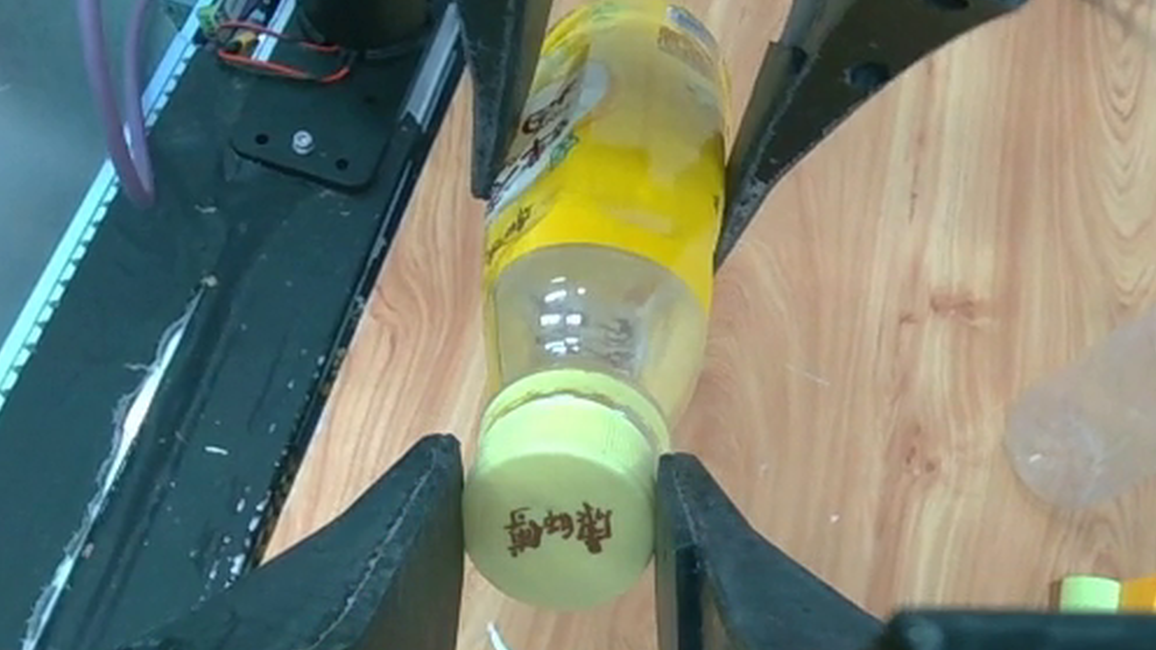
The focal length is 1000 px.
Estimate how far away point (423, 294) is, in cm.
47.0
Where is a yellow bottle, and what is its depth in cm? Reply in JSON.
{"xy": [614, 145], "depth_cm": 20.7}
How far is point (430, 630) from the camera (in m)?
0.12
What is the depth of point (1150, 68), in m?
0.61
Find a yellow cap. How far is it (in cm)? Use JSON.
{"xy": [558, 530], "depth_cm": 13.9}
